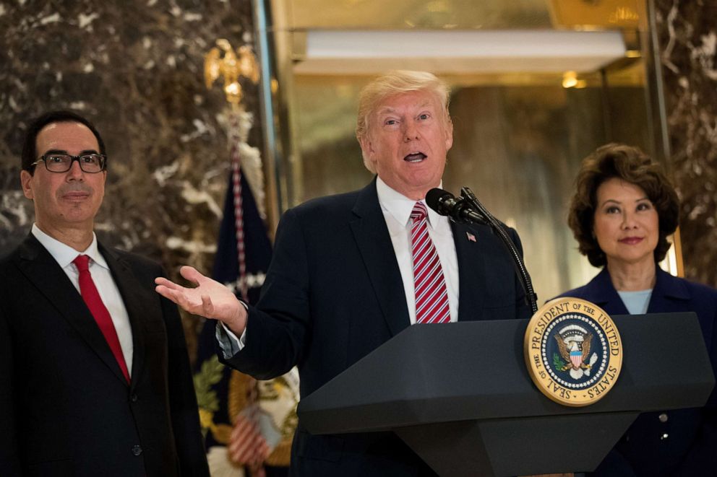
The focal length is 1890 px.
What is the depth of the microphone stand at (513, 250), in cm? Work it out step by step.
Opposite edges: (463, 186), (538, 308)
Actual size across the line of sight ≈ 31.5 cm
Size in pixels = √((538 - 463)² + (308 - 186)²) = 143 px
Depth = focal length · actual size / size in pixels = 1890 · 31.5 / 143 = 416.3 cm
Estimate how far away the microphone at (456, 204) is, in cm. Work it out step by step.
Opposite edges: (426, 194), (487, 223)
Actual size across the line of sight ≈ 15.4 cm
Size in pixels = √((487 - 426)² + (223 - 194)²) = 68 px
Depth = focal length · actual size / size in pixels = 1890 · 15.4 / 68 = 428.0 cm
